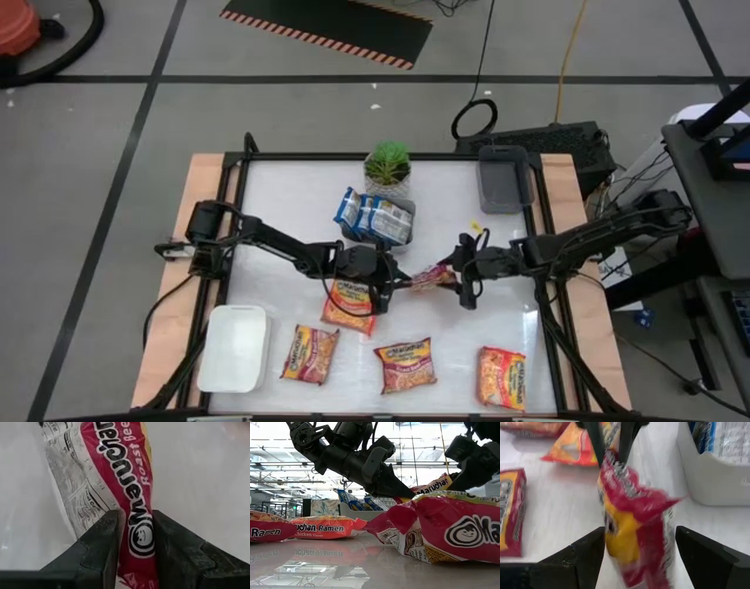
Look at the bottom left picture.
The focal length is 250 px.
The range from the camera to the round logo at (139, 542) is 9 centimeters.
